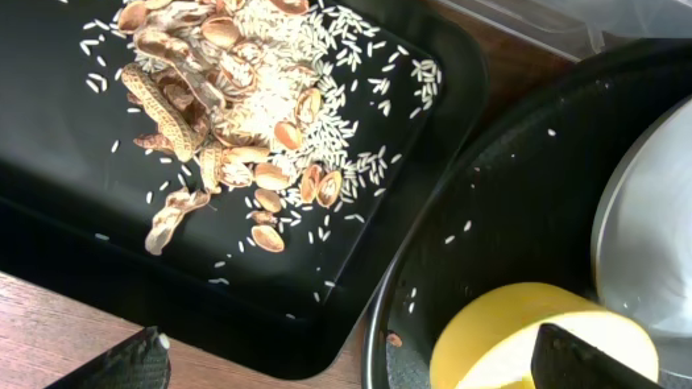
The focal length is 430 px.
How far ahead along the tool axis is the shallow black rectangular tray at <34, 189> from the TCP?
Options: 23 inches | 11 inches | 49 inches | 5 inches
Answer: 5 inches
Is the shallow black rectangular tray at <34, 189> left or right of the gripper, and by how much?
Options: right: 6 inches | left: 6 inches
Answer: left: 6 inches
